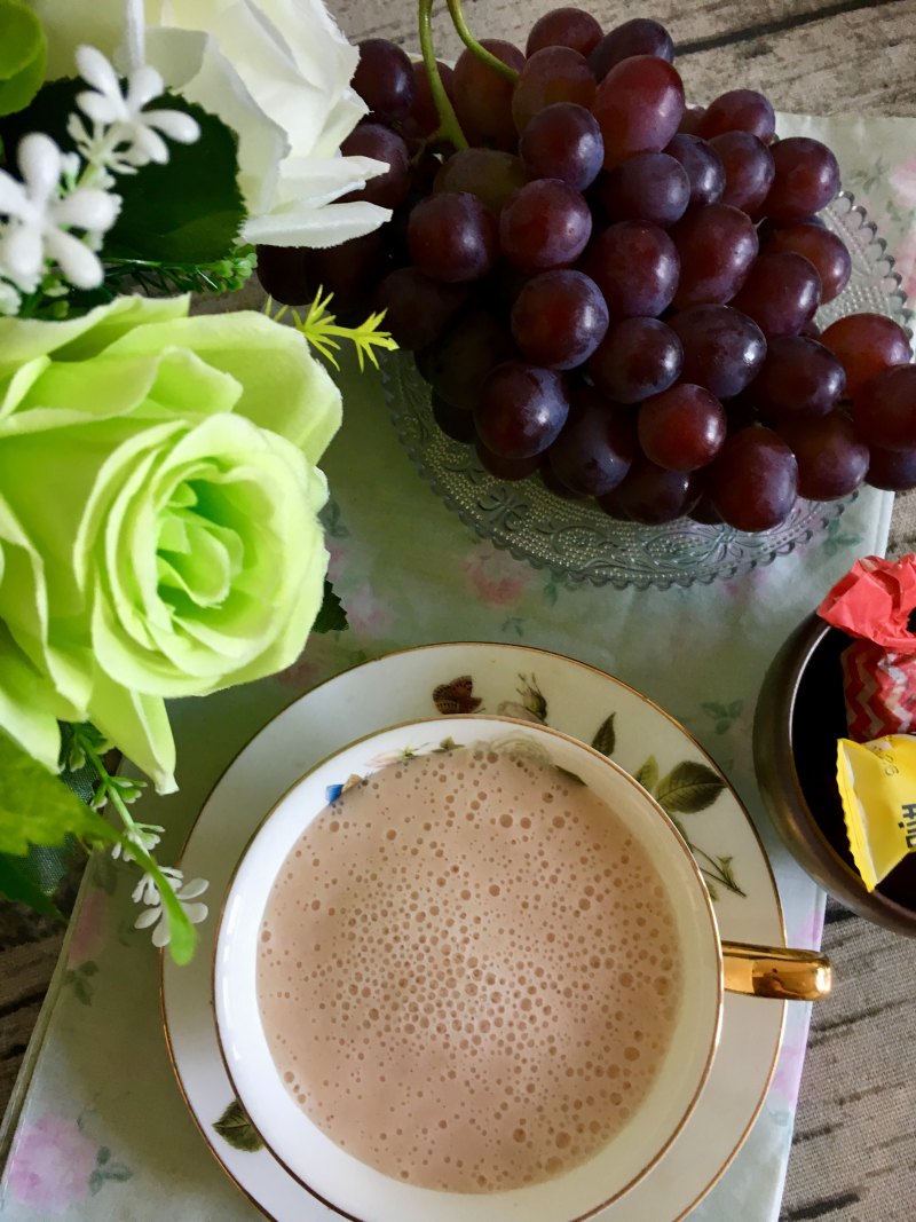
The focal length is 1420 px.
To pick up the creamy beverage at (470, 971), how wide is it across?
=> Approx. 3.5 in
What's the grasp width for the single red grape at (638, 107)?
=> Approx. 0.7 in
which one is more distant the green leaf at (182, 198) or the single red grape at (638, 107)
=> The single red grape
